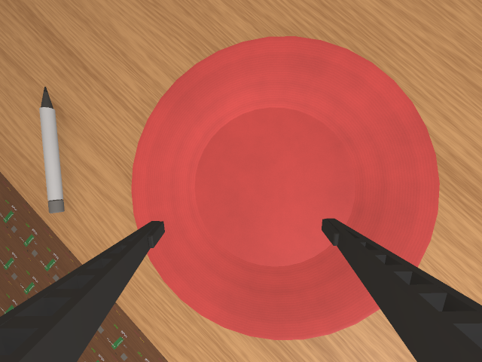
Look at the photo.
I need to point straight at the plate near (x=275, y=182). How much left/right, how much up/down? No need to be exact.
Adjust 0.03 m right and 0.00 m up.

Does the marker near (x=51, y=154) appear on the left or right relative to the tool tip?
left

Report the horizontal and vertical correction that brings the gripper in line with the spot at pixel (x=21, y=78). No need to be exact.
The offset is 0.23 m left and 0.10 m up.

